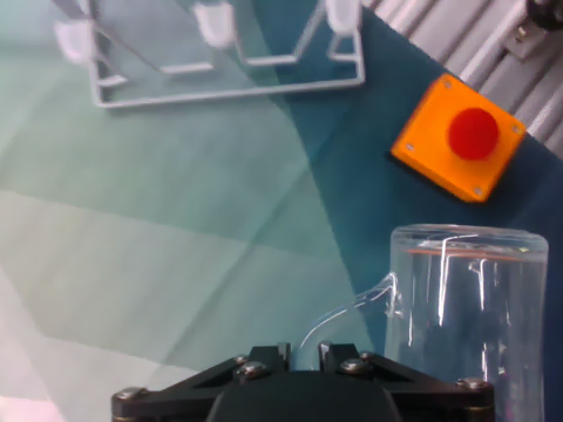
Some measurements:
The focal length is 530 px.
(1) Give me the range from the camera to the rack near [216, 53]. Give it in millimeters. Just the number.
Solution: 498
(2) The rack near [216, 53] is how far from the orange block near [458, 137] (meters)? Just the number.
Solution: 0.234
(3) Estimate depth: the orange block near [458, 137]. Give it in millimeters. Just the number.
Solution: 433
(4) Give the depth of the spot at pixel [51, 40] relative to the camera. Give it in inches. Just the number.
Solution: 19.8
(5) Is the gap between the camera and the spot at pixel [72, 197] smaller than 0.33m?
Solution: no
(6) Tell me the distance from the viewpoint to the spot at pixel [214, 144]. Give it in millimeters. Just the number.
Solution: 498
